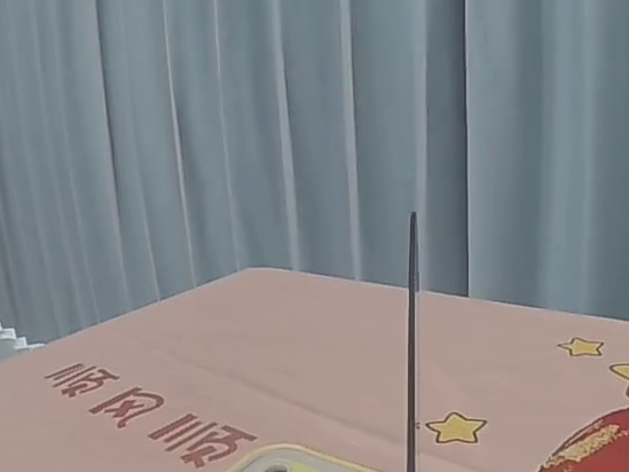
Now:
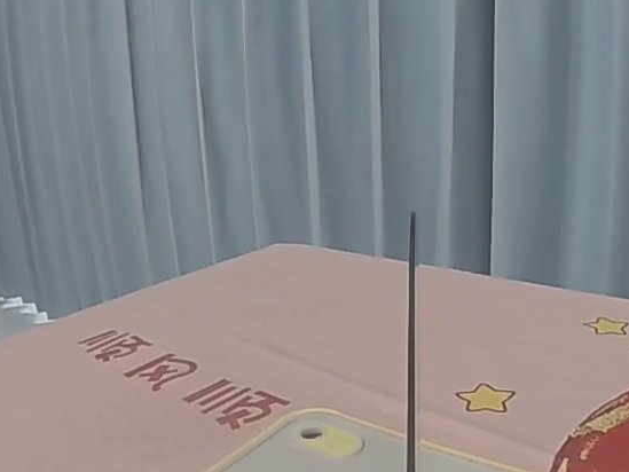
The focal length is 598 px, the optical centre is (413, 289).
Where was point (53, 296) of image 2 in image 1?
[32, 321]
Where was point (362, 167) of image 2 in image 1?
[337, 187]
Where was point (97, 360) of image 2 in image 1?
[63, 395]
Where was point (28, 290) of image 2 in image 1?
[6, 315]
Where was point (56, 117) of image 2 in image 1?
[31, 140]
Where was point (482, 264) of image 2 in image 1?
[459, 282]
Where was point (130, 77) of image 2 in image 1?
[103, 99]
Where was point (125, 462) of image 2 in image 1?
out of view
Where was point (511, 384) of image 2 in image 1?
[482, 412]
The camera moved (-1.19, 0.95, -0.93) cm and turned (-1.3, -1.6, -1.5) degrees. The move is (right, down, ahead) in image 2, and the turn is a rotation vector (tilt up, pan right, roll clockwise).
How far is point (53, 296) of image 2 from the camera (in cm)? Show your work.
In image 1: (32, 321)
Lens distortion: too large to triangulate
Estimated depth ≈ 235.3 cm
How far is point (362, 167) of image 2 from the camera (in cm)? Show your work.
In image 1: (337, 187)
Lens distortion: small
Without the rotation = (337, 187) rotated by (1.3, 1.6, 1.5) degrees = (357, 172)
Disparity in x = 357 - 362 = -5 px, too small to triangulate
Estimated depth ≈ 127.4 cm
